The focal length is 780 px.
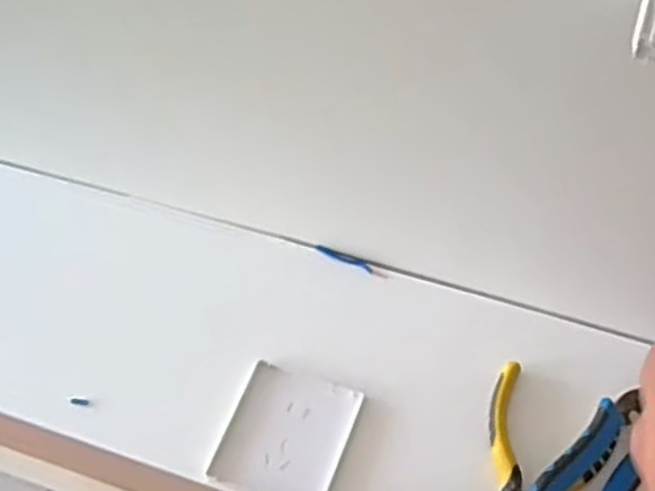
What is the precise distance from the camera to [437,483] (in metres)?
0.55

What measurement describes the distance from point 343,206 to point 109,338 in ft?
0.70

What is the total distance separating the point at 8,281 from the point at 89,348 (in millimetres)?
102

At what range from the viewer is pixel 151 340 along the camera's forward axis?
633mm

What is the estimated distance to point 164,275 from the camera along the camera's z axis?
0.66 meters

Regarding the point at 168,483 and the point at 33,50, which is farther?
the point at 33,50

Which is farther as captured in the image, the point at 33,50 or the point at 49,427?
the point at 33,50

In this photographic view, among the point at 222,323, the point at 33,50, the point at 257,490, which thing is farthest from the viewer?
the point at 33,50

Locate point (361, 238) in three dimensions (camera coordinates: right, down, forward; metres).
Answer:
(0.030, -0.006, 0.658)

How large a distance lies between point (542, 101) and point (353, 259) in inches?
9.51

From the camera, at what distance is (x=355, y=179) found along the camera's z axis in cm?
70.6

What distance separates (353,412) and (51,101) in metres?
0.53

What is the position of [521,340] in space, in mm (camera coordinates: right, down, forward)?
(147, 72, 583)

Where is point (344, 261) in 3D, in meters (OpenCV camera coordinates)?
(0.015, 0.013, 0.637)

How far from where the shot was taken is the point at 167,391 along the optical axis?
60.6 cm

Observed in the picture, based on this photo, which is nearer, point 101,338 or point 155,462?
point 155,462

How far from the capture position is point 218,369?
1.993 ft

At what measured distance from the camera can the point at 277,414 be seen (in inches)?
23.05

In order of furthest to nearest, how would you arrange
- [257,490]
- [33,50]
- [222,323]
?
[33,50], [222,323], [257,490]

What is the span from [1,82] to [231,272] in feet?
1.30

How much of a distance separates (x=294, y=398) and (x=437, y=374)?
0.350ft

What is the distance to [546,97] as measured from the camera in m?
0.71

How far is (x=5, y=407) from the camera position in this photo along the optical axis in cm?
61.8
